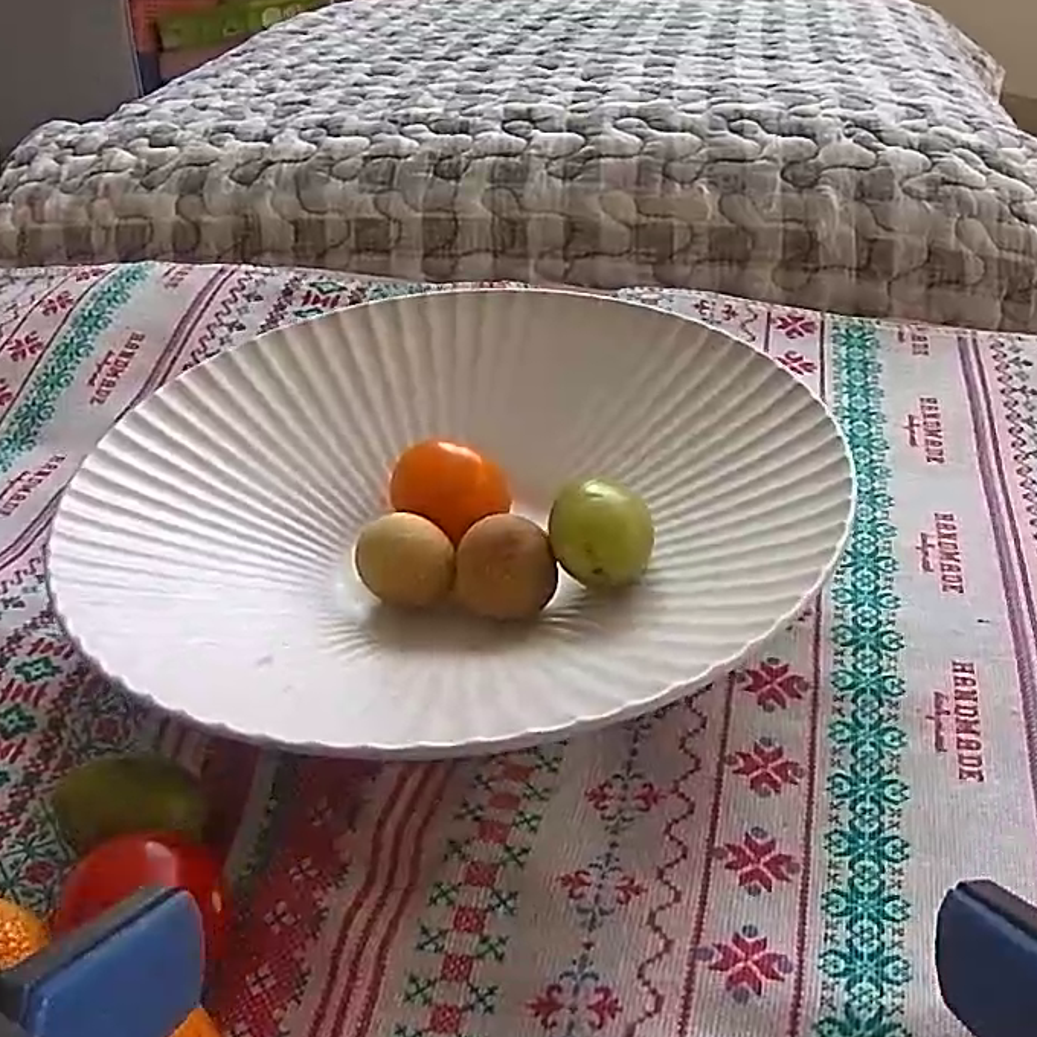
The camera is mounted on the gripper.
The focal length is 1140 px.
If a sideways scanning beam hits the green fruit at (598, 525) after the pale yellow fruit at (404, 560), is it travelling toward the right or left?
right
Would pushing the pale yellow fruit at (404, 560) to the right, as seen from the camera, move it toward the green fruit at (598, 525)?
yes
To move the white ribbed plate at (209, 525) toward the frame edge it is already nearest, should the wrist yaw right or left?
right
